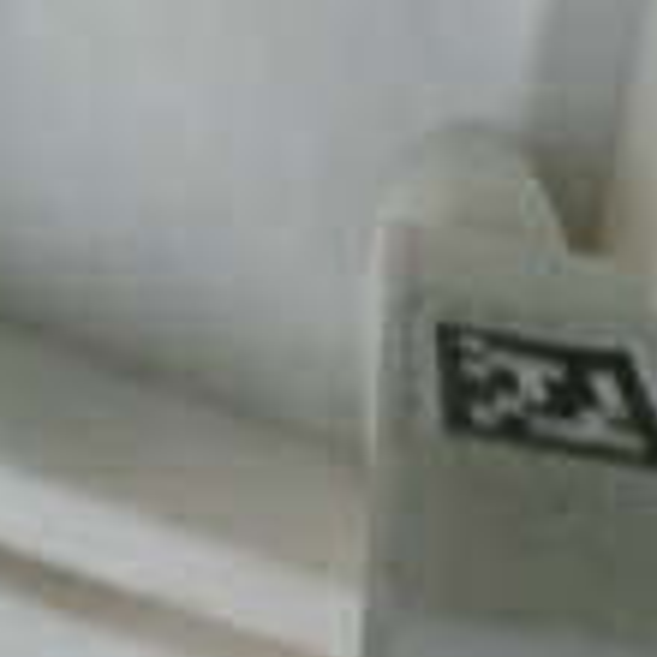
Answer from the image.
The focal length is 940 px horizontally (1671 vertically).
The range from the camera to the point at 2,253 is 145 mm.
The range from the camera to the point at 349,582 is 130 mm.
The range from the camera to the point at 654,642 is 57 mm.
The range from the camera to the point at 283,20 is 139 mm.
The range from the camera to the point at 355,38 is 140 mm.
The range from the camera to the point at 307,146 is 143 mm.
